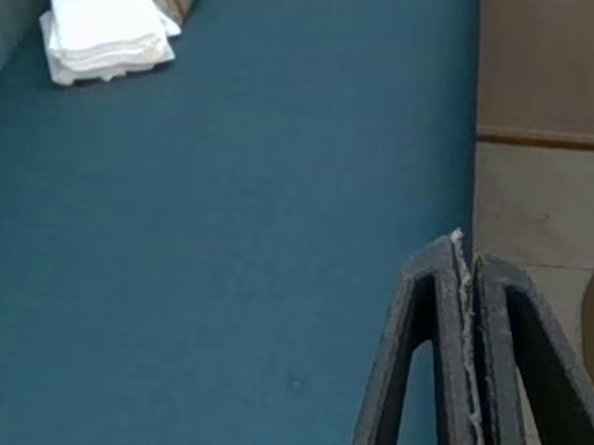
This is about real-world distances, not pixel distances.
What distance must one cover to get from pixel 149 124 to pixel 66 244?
18.9 cm

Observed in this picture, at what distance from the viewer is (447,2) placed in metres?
1.133

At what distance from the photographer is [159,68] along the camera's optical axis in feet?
3.385

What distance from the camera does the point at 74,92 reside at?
1.007 meters

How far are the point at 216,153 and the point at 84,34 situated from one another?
229mm

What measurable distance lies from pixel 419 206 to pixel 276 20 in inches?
15.01

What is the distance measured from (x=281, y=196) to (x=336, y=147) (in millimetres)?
94

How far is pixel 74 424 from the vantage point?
66.7 cm

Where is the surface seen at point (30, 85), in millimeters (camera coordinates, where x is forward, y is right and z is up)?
(1019, -292, 150)

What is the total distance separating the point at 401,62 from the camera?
102.4 centimetres

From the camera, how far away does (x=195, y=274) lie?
0.782m

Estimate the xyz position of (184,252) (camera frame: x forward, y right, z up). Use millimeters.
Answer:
(803, -99, -28)

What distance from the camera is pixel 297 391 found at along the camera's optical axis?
678mm

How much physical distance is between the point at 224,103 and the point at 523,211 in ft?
2.462

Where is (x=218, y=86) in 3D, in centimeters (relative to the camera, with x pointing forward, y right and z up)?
(99.9, -8.3, 14.9)

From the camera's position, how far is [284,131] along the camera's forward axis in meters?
0.934

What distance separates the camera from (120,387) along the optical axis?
0.690m

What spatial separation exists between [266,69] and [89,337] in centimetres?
42.0
